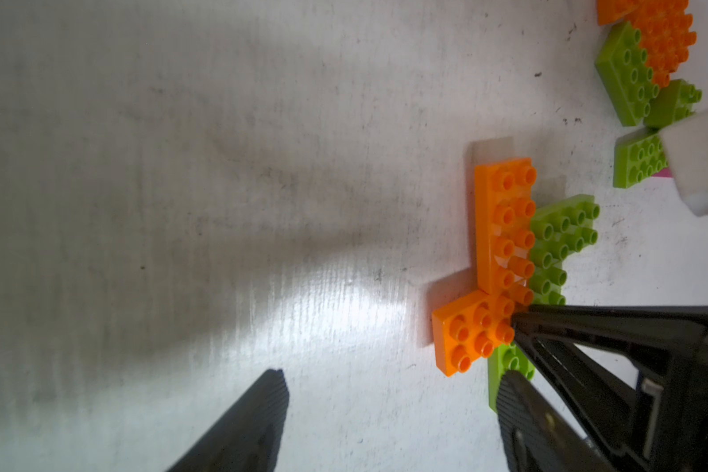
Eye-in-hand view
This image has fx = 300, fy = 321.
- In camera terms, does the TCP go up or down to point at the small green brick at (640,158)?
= up
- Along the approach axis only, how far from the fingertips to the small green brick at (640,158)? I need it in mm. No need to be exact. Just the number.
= 155
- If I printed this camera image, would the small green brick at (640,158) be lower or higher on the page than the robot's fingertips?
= higher
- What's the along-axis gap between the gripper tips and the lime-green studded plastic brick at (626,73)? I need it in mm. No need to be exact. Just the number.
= 154
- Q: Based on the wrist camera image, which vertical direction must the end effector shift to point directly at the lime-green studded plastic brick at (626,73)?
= up
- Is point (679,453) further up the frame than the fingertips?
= no
